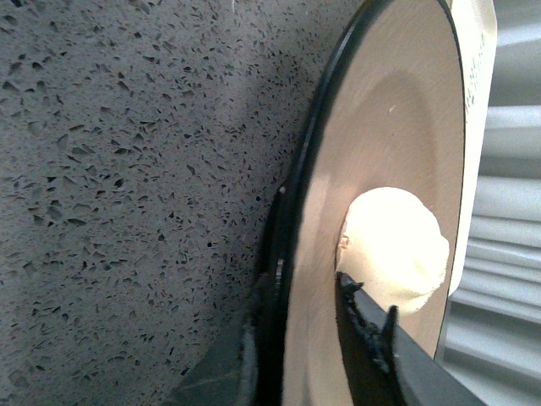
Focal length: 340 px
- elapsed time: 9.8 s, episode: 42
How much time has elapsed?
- 9.8 s
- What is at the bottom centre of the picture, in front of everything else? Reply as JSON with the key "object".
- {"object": "dark gripper fingers"}
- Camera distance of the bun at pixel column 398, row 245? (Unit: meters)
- 0.124 metres
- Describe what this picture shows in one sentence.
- A dark gripper reaches toward a pale, rounded item on a dark-rimmed plate, which sits on a speckled dark grey surface with pale ridged material at the right.
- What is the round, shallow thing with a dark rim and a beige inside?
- A plate
